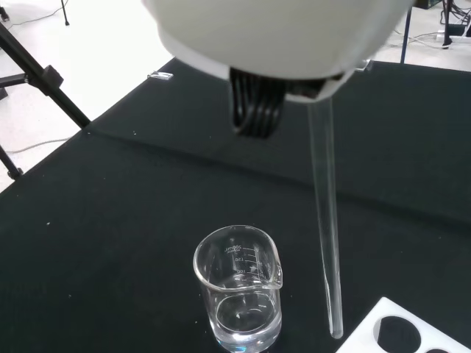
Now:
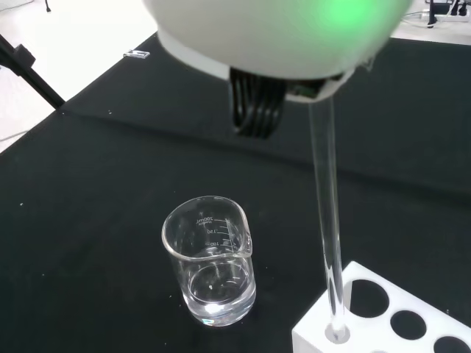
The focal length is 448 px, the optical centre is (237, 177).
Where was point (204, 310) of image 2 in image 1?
[231, 339]
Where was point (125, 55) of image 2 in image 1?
[149, 76]
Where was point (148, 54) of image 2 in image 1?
[171, 75]
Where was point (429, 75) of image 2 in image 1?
[451, 104]
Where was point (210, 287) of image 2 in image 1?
[238, 316]
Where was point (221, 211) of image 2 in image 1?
[251, 240]
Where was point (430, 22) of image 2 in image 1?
[445, 43]
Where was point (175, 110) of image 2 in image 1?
[198, 132]
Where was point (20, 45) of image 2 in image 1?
[50, 66]
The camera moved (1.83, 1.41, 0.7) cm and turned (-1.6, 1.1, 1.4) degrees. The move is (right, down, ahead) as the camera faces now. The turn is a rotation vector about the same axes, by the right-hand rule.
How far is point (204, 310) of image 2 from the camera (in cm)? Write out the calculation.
In image 1: (231, 339)
Lens distortion: small
Without the rotation = (231, 339) rotated by (1.6, -1.1, -1.4) degrees = (226, 325)
Shift in x = 226 - 204 = 22 px
Pixels from centre = 226 - 237 = -11 px
Depth = (focal length × move right - pixels from centre × move ahead) / shift = (448 × 1.83 - (-11) × 0.7) / 22 = (819.84 - (-7.7)) / 22 = 827.54 / 22 = 37.6 cm
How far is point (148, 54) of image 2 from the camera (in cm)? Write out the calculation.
In image 1: (171, 75)
Lens distortion: small
Without the rotation = (171, 75) rotated by (1.6, -1.1, -1.4) degrees = (159, 63)
Shift in x = 159 - 148 = 11 px
Pixels from centre = 159 - 237 = -78 px
Depth = (focal length × move right - pixels from centre × move ahead) / shift = (448 × 1.83 - (-78) × 0.7) / 11 = (819.84 - (-54.6)) / 11 = 874.44 / 11 = 79.5 cm
